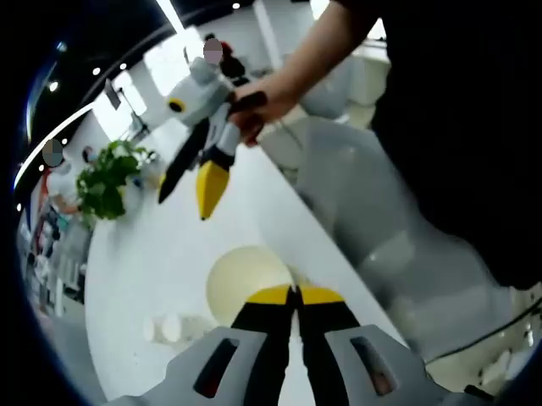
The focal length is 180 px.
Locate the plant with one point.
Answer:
(106, 182)

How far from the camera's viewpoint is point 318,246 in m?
0.306

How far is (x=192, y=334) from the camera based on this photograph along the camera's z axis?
0.658 feet

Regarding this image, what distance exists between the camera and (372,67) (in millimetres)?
1610

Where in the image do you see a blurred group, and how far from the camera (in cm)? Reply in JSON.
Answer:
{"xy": [169, 328], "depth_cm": 18.5}

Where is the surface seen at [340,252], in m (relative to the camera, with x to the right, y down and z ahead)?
(0.087, 0.076, 0.293)

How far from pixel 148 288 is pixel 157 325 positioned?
0.183 m

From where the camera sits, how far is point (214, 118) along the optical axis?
176 mm

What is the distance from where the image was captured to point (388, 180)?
228 millimetres

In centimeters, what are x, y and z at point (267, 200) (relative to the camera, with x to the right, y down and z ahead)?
(-5.0, -1.6, 39.2)

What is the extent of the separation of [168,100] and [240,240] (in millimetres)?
282

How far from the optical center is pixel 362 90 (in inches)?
75.02

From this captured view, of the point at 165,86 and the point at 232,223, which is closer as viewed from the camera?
the point at 232,223

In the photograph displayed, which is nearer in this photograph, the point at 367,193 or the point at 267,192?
the point at 367,193

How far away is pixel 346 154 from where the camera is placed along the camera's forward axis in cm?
27.3

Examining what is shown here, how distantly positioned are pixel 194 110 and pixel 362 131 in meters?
0.232

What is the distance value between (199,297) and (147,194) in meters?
0.549

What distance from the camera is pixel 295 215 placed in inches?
13.91

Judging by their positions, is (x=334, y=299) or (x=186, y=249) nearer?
(x=334, y=299)
